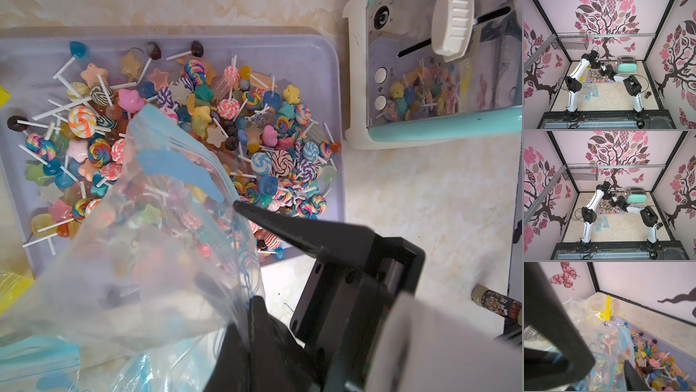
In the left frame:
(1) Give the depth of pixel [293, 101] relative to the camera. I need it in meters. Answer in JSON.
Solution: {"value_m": 0.274}
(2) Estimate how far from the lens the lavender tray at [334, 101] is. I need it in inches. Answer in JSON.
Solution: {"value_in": 11.9}
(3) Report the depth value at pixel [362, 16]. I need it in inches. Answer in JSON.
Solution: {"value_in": 10.4}
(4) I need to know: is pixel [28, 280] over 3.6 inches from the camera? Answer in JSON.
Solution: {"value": true}
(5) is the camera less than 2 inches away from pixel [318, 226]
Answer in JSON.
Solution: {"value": false}
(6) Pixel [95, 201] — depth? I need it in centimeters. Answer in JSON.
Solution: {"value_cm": 20.9}
